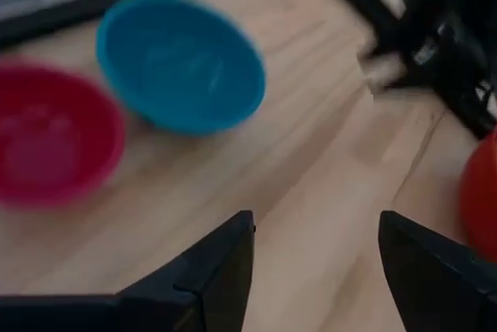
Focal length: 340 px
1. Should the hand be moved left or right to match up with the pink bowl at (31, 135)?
left
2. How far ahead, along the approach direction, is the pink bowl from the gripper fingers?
17.5 cm
